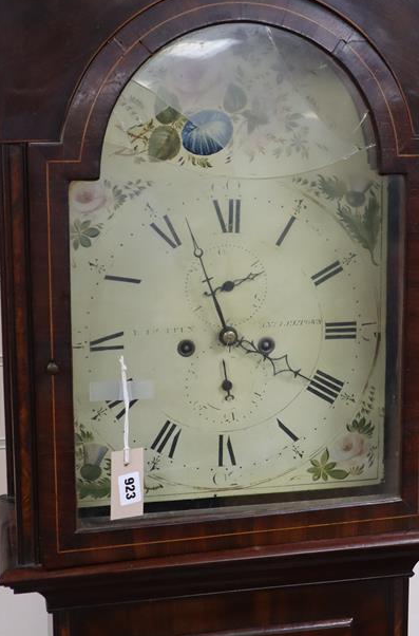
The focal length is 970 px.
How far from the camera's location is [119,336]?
1108 mm

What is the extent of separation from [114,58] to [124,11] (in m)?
0.05

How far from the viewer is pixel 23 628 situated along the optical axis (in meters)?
1.53

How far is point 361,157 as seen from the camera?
44.4 inches

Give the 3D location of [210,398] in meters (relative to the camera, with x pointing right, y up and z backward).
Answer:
(0.00, -0.10, -1.15)

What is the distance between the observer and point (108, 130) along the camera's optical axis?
106 centimetres

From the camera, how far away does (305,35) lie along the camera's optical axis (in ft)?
3.54

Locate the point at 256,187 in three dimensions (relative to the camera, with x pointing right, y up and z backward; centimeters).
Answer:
(6, 15, -112)

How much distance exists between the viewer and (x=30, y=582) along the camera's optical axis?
109cm

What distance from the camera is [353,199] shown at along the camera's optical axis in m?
1.14

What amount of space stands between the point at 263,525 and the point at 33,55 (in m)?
0.59

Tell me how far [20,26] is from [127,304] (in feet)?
1.05

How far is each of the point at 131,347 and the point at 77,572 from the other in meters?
0.26

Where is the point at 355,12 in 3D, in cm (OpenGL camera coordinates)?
(16, 34, -108)

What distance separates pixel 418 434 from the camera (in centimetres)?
117

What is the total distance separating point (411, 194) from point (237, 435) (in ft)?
1.15

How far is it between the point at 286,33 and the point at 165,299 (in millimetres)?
329

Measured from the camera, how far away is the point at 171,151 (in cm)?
109
